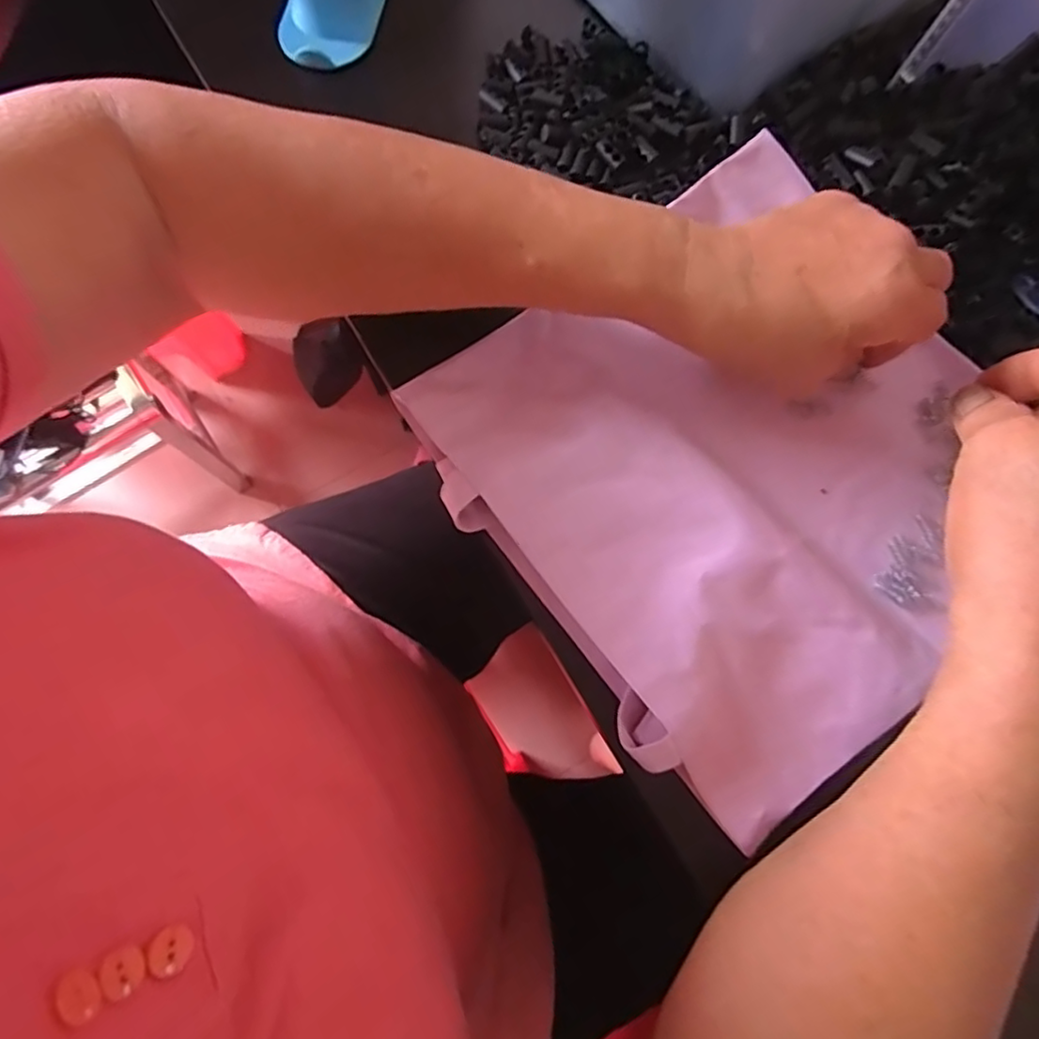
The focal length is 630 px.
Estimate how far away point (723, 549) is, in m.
0.29
